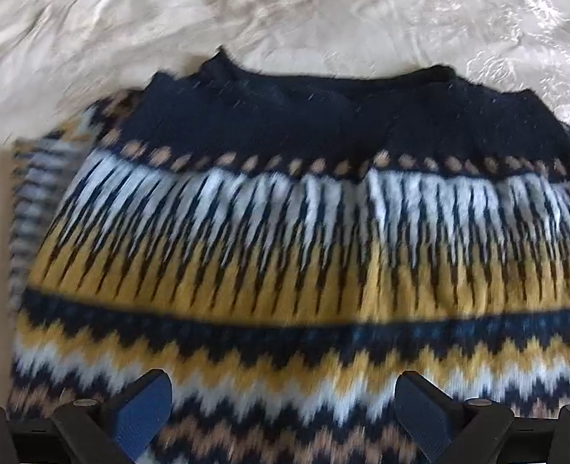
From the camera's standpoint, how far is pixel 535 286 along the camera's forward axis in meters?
0.231

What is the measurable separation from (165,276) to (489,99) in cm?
25.2

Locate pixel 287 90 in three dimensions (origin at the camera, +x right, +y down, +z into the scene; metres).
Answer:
(0.002, -0.102, 0.312)

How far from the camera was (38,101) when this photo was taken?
0.328 m

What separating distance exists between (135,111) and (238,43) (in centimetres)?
12.2

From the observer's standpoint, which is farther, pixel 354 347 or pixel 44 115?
pixel 44 115

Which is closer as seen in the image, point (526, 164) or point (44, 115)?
point (526, 164)

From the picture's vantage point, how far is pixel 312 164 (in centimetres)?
27.6

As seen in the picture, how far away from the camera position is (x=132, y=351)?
9.07 inches

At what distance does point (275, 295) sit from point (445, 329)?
0.311 ft

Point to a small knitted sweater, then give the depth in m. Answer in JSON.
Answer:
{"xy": [331, 259], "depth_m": 0.243}

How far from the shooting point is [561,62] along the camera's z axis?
34.2cm

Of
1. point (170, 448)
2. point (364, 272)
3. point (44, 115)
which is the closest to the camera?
point (170, 448)

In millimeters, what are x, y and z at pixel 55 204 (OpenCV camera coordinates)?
(-147, -20, 262)

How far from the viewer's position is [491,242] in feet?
0.806

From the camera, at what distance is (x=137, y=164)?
26.5cm

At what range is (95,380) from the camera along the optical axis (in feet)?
0.724

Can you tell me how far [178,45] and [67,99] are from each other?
103 millimetres
